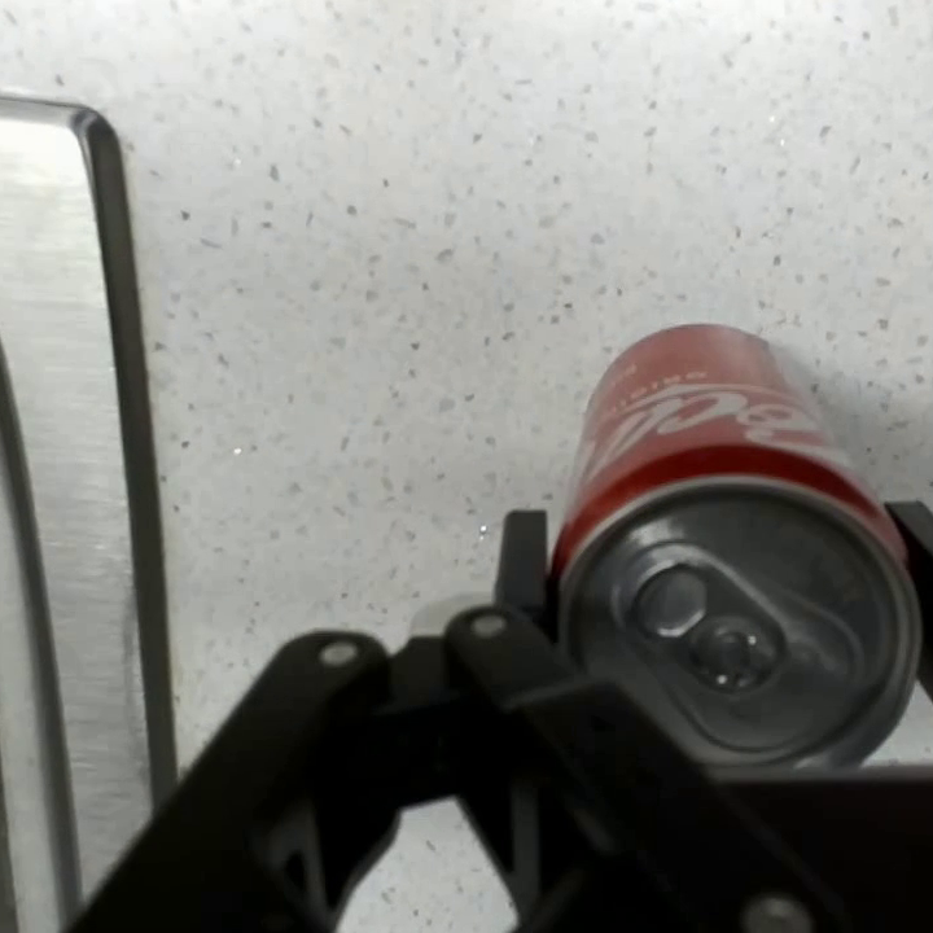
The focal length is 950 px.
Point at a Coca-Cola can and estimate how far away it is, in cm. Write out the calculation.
Pixel: (731, 552)
Edges: (556, 544), (903, 544)
Span in pixels = 903 - 556 = 347 px
True span: about 5.1 cm
Distance from the camera = focal length * true span / span in pixels = 950 * 5.1 / 347 = 14.0 cm
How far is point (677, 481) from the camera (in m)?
0.14
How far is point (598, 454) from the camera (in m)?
0.17
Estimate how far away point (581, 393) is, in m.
0.25
